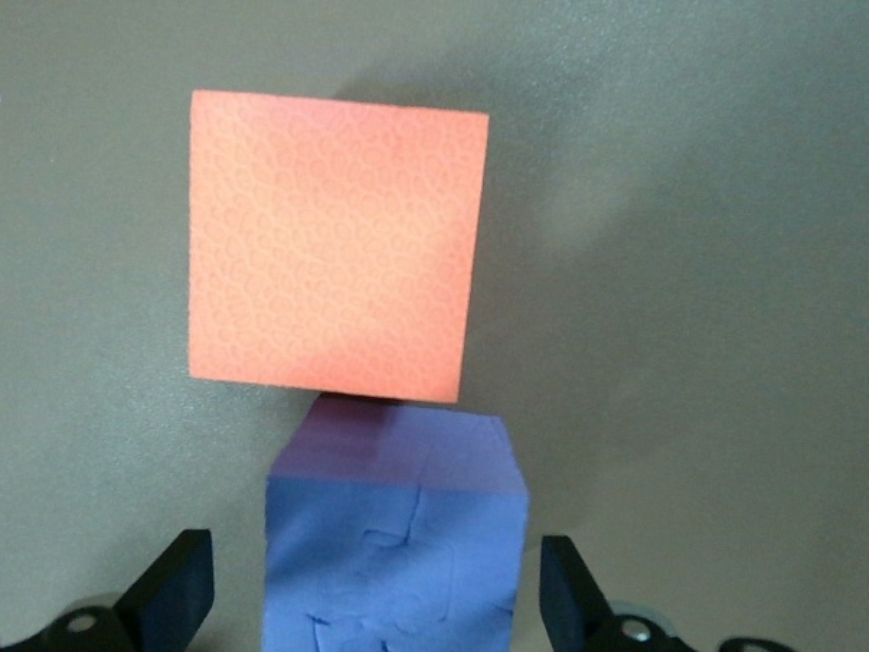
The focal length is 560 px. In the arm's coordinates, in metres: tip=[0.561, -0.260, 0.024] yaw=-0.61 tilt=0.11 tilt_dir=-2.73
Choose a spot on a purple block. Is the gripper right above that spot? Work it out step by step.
Purple block: pixel (392, 556)
Spot straight below the gripper: (377, 563)
Gap right in the image: about 0.008 m
Gap up in the image: about 0.020 m
Image right, in the arm's axes = (cos(yaw), sin(yaw)) = (cos(-0.61), sin(-0.61)) = (0.820, -0.573)
Image up, in the arm's axes = (-sin(yaw), cos(yaw)) = (0.573, 0.820)
Move = gap right * image right + gap up * image up = 0.008 * (0.820, -0.573) + 0.020 * (0.573, 0.820) = (0.018, 0.012) m
Goal = tip + move = (0.561, -0.260) + (0.018, 0.012) = (0.579, -0.248) m
Distance to move = sqrt(0.018^2 + 0.012^2) = 0.022 m
Lined up (within 0.02 m)? 0.022 >= 0.02, so no
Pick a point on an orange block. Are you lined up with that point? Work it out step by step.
Orange block: pixel (335, 241)
Spot straight below the gripper: (377, 563)
Gap right in the image: about -0.003 m
Gap up in the image: about 0.093 m
Image right, in the arm's axes = (cos(yaw), sin(yaw)) = (cos(-0.61), sin(-0.61)) = (0.820, -0.573)
Image up, in the arm's axes = (-sin(yaw), cos(yaw)) = (0.573, 0.820)
Move = gap right * image right + gap up * image up = -0.003 * (0.820, -0.573) + 0.093 * (0.573, 0.820) = (0.051, 0.078) m
Goal = tip + move = (0.561, -0.260) + (0.051, 0.078) = (0.612, -0.182) m
Distance to move = sqrt(0.051^2 + 0.078^2) = 0.093 m
Lined up (within 0.02 m)? 0.093 >= 0.02, so no
